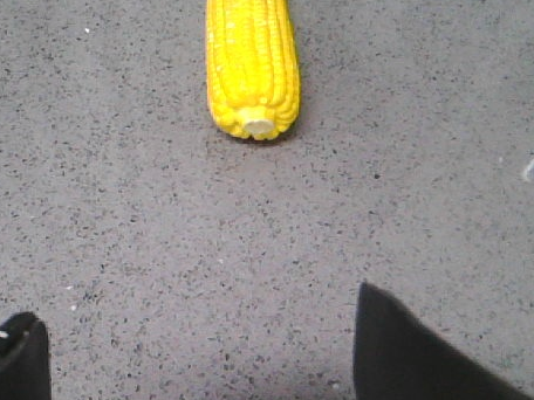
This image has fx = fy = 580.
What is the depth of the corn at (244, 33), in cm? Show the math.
Actual span ≈ 5.1 cm
Opposite edges: (205, 33), (294, 33)
Span in pixels = 294 - 205 = 89 px
Depth = focal length × actual span / span in pixels = 580 × 5.1 / 89 = 33.2 cm
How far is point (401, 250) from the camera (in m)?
0.30
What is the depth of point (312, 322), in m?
0.28
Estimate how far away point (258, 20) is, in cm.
32.4
